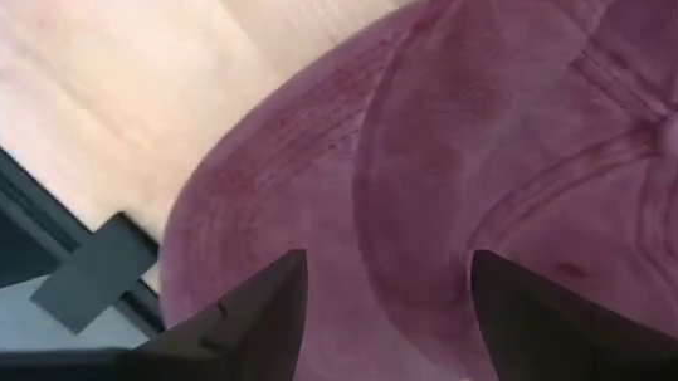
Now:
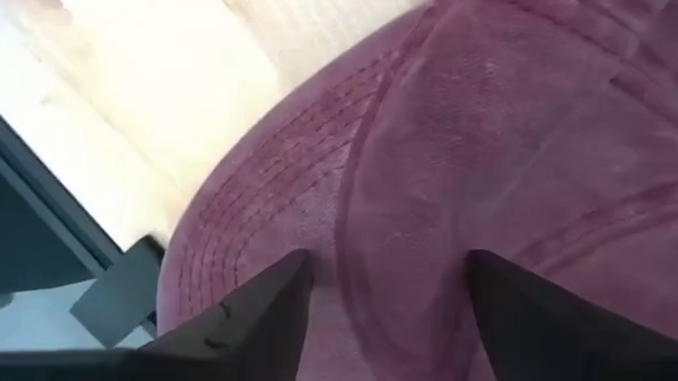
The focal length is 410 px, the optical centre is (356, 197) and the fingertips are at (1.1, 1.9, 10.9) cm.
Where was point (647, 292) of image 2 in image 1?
[589, 232]
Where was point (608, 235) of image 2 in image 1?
[560, 187]
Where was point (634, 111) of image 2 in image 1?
[578, 82]
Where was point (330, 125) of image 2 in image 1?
[343, 96]
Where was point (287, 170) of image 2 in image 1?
[301, 137]
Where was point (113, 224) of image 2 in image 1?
[81, 203]
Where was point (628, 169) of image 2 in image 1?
[574, 130]
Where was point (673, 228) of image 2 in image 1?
[607, 178]
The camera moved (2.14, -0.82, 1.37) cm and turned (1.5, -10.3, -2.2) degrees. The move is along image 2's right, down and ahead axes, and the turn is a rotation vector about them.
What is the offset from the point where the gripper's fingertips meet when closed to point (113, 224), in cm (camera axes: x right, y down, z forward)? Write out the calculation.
In image 1: (81, 203)
Lens distortion: small
Corrected for the turn = (81, 203) rotated by (-1.5, 10.3, 2.2) degrees = (177, 204)
Shift in x = 177 - 113 = 64 px
Pixels from centre = 177 - 356 = -179 px
Depth = (focal length × move right - pixels from centre × move ahead) / shift = (410 × 2.14 - (-179) × 1.37) / 64 = (877.4 - (-245.23)) / 64 = 1122.63 / 64 = 17.5 cm
Right of the camera = (x - centre x) × depth / focal length = (113 - 356) × 17.5 / 410 = -10.4 cm
Down from the camera = (y - centre y) × depth / focal length = (224 - 197) × 17.5 / 410 = 1.2 cm
Offset = (right, down, depth) - fingertips = (-10.4, 1.2, 17.5) - (1.1, 1.9, 10.9) = (-11.5, -0.7, 6.6) cm
Would the fingertips close on that exact spot? no
